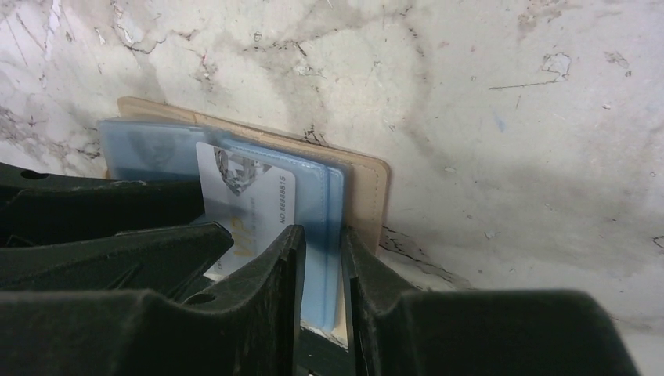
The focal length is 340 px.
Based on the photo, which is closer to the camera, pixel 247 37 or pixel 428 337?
pixel 428 337

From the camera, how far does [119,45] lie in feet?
0.57

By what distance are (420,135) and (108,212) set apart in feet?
0.47

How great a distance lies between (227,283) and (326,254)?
75mm

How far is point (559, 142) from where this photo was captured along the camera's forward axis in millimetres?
99

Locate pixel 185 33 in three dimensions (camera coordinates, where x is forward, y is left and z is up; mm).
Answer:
(149, 65, 69)

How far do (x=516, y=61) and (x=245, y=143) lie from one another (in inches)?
4.31

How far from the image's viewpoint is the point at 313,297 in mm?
170

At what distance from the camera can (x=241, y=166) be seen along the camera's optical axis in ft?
0.50

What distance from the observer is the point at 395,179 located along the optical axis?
0.13m

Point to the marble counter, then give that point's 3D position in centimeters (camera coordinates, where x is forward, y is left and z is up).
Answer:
(509,117), at (10.3, -5.3, 2.2)

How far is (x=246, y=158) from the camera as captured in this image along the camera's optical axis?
0.491 feet

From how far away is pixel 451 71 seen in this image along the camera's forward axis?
0.345 feet

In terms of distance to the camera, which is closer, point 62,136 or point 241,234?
point 241,234

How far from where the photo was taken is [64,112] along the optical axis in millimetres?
231

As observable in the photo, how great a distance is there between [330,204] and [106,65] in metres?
0.15

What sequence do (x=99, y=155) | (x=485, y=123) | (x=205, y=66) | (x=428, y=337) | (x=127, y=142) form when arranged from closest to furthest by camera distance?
(x=428, y=337), (x=485, y=123), (x=205, y=66), (x=127, y=142), (x=99, y=155)

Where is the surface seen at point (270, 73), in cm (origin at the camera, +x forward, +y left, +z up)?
(13.7, 2.6, 4.7)
